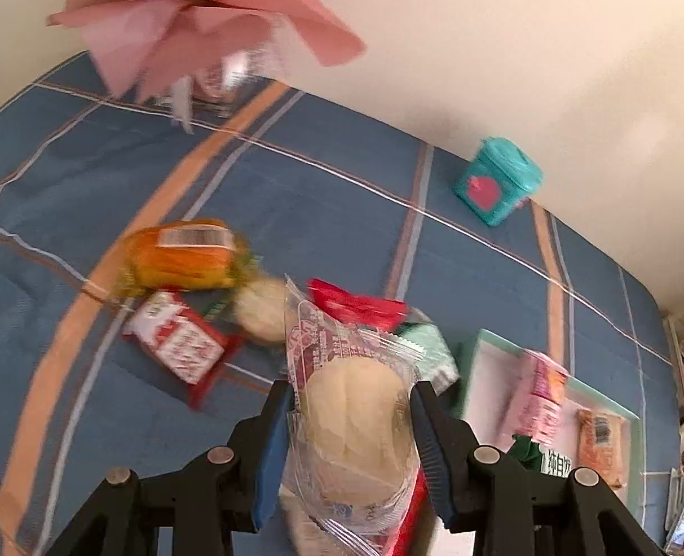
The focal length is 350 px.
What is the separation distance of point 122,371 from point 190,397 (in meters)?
0.059

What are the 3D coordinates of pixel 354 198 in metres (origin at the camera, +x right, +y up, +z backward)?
(0.013, 0.082, -0.354)

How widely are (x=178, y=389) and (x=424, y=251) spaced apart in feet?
0.851

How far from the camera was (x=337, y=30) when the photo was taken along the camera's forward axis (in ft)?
0.842

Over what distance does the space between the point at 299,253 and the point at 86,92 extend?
419 mm

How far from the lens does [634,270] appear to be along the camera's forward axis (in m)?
0.516

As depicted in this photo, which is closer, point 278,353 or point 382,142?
point 278,353

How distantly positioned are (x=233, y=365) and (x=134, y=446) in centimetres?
9.4

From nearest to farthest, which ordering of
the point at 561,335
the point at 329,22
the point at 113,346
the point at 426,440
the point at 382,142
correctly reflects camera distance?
the point at 426,440 < the point at 113,346 < the point at 329,22 < the point at 561,335 < the point at 382,142

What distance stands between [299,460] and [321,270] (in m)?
0.205

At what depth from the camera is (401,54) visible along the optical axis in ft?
1.279

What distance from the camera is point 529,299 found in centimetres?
36.0

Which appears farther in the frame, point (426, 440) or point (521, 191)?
point (521, 191)

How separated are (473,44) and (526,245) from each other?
0.278 metres

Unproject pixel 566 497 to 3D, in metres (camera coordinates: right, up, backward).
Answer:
(0.054, -0.051, -0.058)

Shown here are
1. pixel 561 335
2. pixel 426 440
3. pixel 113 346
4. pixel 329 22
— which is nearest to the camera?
pixel 426 440

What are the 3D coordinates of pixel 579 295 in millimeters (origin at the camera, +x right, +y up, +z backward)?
(333, -19, -404)

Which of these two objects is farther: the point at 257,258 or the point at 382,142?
the point at 382,142

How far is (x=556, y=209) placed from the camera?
494 mm

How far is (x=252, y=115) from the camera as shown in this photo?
390 millimetres

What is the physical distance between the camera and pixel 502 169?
357 millimetres

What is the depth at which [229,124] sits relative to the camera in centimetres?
36.9

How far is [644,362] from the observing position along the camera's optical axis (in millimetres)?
398
